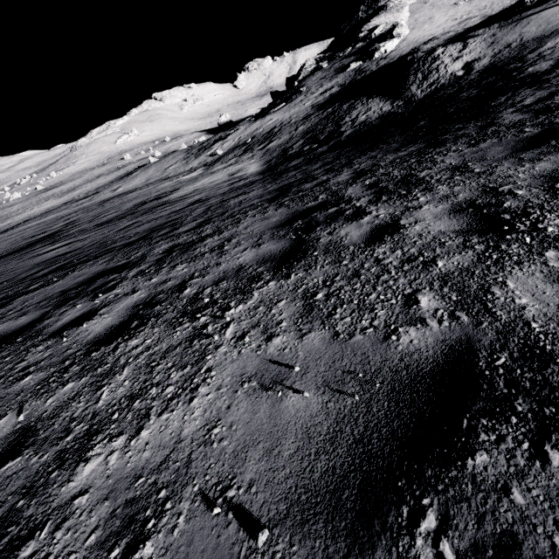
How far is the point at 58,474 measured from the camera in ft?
5.59

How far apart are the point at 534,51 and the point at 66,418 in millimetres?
22970

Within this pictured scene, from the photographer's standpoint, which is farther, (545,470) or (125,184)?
(125,184)

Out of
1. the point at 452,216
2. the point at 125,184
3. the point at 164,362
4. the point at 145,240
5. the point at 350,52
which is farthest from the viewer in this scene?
the point at 350,52

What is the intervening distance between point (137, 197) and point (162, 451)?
2446 cm

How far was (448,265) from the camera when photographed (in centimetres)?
240

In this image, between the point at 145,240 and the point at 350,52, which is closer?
the point at 145,240

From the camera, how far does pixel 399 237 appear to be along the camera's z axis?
10.3 feet

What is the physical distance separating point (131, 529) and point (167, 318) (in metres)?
1.98

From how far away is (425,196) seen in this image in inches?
158

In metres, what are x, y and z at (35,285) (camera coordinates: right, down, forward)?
(-5.56, 0.13, 6.37)

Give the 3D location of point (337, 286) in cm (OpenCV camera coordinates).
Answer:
(55, 6, 264)

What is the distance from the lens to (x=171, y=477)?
4.87 ft

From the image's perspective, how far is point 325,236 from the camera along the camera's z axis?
12.5 ft

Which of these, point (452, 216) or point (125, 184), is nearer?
point (452, 216)

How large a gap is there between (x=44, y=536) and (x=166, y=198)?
58.5 feet

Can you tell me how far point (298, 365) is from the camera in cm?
192

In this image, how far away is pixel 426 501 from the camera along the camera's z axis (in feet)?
3.59

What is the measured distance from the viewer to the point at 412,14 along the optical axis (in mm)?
47438

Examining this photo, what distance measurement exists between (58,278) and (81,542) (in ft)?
21.5

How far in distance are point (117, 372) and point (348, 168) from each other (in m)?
7.53

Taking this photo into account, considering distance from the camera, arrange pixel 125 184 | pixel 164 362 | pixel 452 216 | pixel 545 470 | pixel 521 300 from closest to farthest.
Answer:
pixel 545 470, pixel 521 300, pixel 164 362, pixel 452 216, pixel 125 184

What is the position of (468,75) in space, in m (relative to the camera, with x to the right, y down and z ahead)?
(10.98, -11.85, 16.23)
